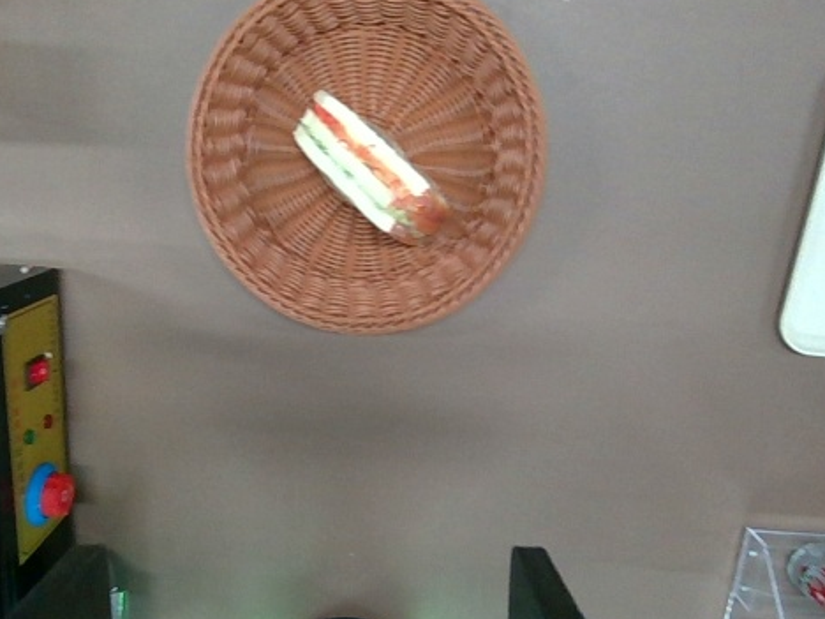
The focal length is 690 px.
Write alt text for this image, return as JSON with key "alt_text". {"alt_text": "Overhead view of a wrapped sandwich in a round brown wicker basket on a grey surface, with a yellow and black control panel at the left edge."}
How far is the sandwich at (371, 170) laterally from where the fingertips are? 1.8 cm to the right.
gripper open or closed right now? The gripper is open.
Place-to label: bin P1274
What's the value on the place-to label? It's P1274.
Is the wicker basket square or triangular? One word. Round
